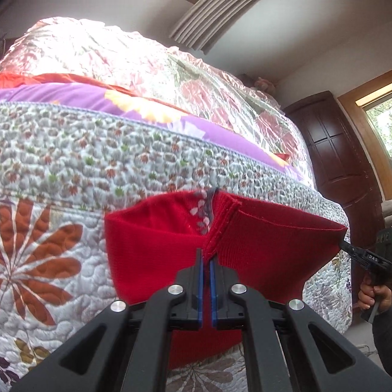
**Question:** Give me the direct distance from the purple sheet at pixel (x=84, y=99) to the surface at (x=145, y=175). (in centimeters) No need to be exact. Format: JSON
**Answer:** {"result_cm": 19}

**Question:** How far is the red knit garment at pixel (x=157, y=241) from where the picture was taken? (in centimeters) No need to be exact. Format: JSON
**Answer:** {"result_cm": 26}

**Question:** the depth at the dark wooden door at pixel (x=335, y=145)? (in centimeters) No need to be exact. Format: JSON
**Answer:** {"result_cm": 110}

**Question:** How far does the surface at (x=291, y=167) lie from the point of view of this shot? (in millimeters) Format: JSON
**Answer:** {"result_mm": 522}

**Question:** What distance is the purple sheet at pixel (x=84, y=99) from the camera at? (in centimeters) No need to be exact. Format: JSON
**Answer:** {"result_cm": 25}

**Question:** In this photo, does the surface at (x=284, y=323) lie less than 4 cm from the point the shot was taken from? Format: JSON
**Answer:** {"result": false}

